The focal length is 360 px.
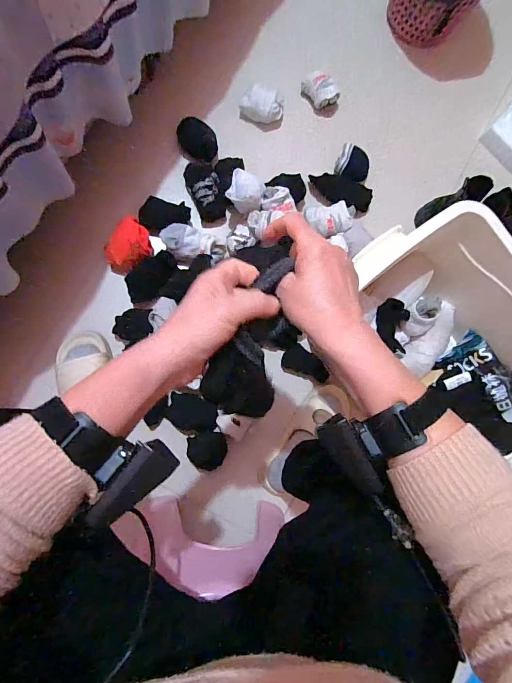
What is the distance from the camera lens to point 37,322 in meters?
0.685

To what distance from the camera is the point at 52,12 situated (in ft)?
1.393

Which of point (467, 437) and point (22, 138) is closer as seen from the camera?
point (467, 437)

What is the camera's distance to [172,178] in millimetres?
786

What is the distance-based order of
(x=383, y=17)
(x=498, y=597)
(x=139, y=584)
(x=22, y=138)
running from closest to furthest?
1. (x=498, y=597)
2. (x=139, y=584)
3. (x=22, y=138)
4. (x=383, y=17)

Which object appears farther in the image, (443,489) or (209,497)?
(209,497)

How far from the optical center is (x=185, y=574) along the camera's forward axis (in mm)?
516

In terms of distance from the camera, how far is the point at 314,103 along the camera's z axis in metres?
0.843

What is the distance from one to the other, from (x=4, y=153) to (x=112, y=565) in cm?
49.6

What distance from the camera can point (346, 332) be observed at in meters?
0.306

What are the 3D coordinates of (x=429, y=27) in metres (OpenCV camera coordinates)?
(0.408, -0.738, 0.849)

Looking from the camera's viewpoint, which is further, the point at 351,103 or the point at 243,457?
the point at 351,103

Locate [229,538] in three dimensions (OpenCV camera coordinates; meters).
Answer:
(-0.054, 0.403, 0.741)

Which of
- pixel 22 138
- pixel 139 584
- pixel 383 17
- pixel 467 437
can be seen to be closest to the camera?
pixel 467 437

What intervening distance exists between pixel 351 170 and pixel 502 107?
0.462m

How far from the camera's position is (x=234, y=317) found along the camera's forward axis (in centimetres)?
28.1

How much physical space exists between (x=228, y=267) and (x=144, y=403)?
14.0 centimetres

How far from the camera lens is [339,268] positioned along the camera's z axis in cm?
32.1

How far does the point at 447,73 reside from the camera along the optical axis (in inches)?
40.55

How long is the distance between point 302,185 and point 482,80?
0.586 metres

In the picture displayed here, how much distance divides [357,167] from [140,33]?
1.595 feet

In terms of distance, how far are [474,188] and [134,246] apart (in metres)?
0.701

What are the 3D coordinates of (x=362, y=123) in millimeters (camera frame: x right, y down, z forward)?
(266, -545, 905)
